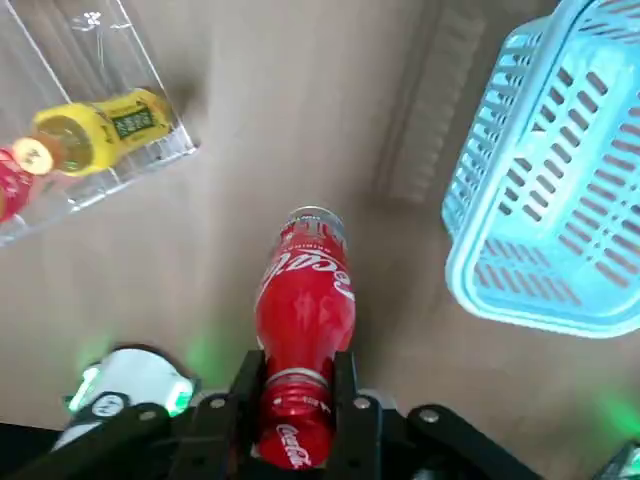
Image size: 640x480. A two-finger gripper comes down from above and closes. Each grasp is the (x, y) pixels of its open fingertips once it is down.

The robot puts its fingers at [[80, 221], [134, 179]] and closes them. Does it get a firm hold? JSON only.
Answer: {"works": false, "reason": "misses"}

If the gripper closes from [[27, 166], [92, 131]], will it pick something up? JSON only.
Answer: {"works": true}

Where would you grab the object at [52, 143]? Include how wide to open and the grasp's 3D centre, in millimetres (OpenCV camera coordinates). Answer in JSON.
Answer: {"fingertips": [[37, 179], [49, 100]], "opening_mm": 72, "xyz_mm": [-235, -88, 324]}

